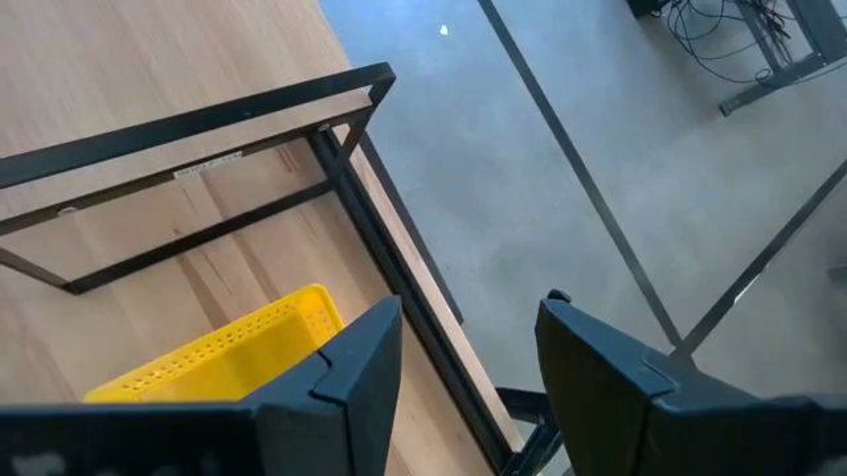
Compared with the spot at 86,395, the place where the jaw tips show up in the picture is higher.
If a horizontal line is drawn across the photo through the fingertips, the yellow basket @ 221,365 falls below it.
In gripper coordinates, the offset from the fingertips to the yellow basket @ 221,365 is 16.9 centimeters left, 14.7 centimeters down and 17.1 centimeters forward.
